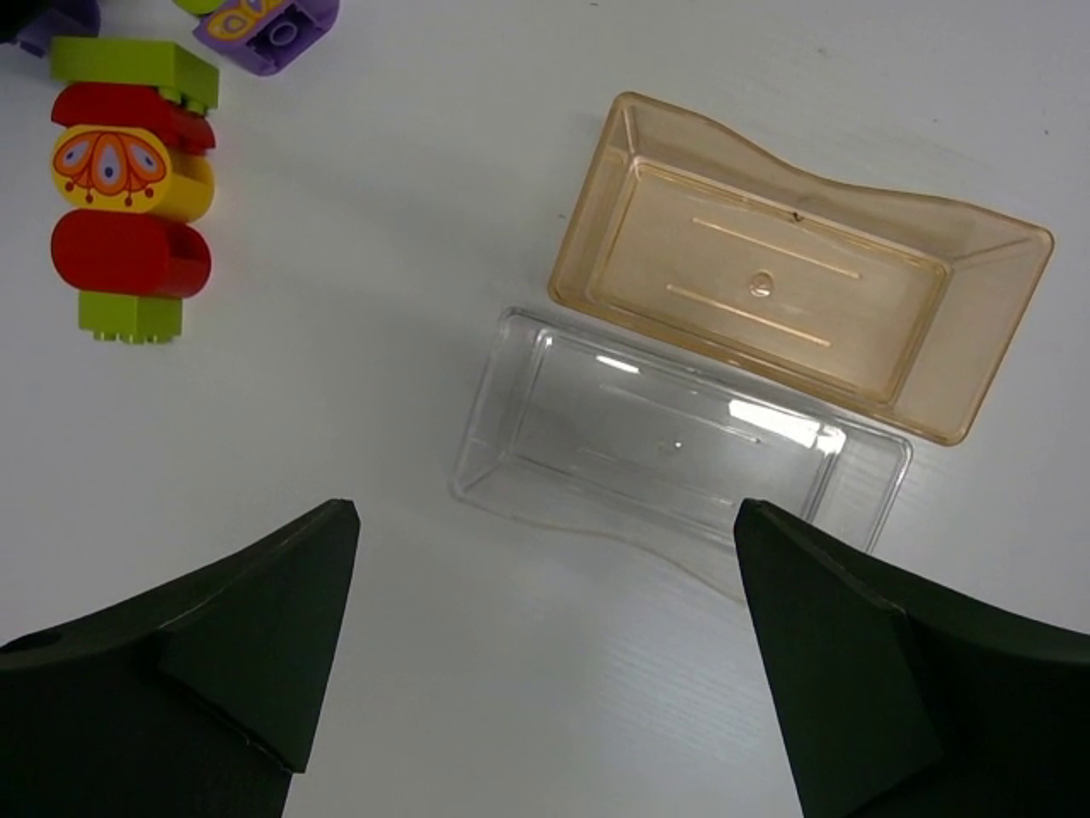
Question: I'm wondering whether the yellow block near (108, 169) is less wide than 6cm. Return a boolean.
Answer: True

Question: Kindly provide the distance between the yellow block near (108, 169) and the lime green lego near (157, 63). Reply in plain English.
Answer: Straight line: 5.4cm.

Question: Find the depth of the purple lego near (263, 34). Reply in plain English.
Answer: 30.4cm, roughly.

